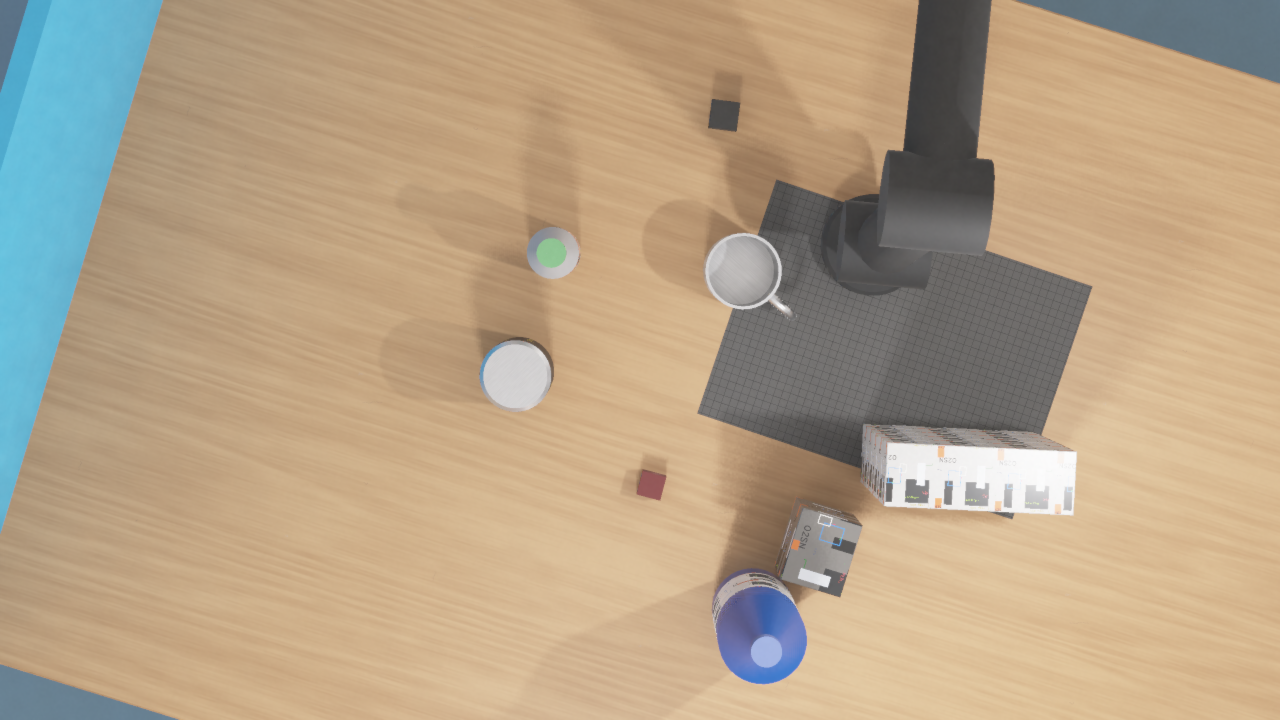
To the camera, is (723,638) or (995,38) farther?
(995,38)

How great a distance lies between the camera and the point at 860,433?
2916 mm

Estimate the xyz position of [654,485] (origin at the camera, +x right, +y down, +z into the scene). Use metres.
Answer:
(0.015, 0.133, 2.892)

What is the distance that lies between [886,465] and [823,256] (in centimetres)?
32.6

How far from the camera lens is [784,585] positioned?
2.887 m

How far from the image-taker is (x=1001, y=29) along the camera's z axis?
9.511 ft

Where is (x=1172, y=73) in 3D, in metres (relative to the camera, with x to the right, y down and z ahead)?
(0.568, -0.306, 2.901)

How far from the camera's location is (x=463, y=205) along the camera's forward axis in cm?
290.6

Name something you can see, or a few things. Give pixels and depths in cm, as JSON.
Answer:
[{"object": "bottle", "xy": [758, 626], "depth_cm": 264.7}, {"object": "box", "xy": [818, 547], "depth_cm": 279.9}]

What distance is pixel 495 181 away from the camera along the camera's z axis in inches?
114.36

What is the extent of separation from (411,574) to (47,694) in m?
0.880

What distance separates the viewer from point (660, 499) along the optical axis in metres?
2.893

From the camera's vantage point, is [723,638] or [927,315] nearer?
[723,638]

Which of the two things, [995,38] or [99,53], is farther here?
[995,38]

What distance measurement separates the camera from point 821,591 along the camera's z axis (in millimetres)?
2801

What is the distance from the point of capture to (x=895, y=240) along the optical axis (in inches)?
90.41

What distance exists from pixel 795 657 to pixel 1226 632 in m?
0.540

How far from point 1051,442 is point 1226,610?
1.082 feet
